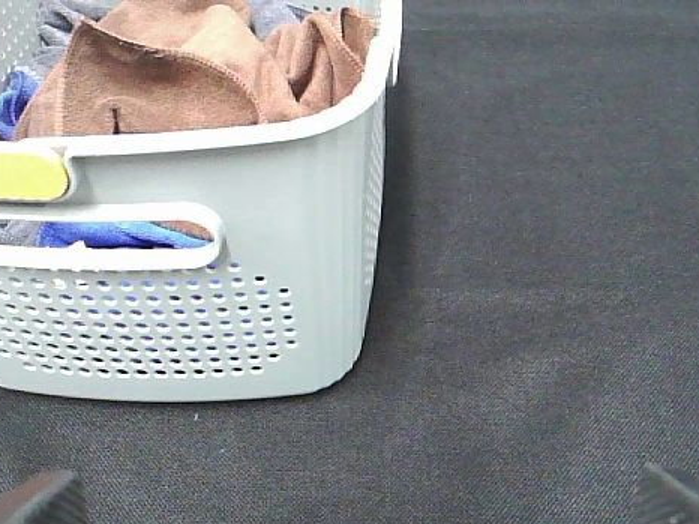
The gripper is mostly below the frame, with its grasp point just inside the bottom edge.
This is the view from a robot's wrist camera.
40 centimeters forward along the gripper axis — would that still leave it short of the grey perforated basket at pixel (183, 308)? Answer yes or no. no
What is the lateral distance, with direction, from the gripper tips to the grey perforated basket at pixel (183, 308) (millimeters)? 80 millimeters left
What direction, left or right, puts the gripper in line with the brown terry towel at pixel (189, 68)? left
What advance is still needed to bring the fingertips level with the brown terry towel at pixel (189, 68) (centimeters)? 36.8 centimeters
